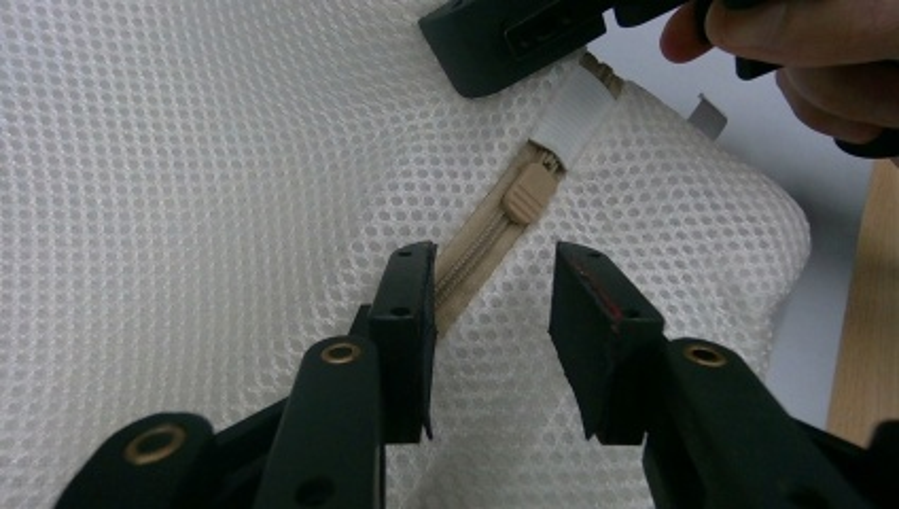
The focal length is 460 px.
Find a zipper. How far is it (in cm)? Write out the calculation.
Pixel: (509, 208)
Edges: (498, 181), (541, 213)
Span in the image = √((541 - 498)² + (213 - 181)²) = 54 px
Actual span ≈ 1.5 cm
Depth = focal length × actual span / span in the image = 460 × 1.5 / 54 = 12.8 cm
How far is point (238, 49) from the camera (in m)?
0.140
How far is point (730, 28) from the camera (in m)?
0.100
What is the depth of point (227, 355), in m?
0.116
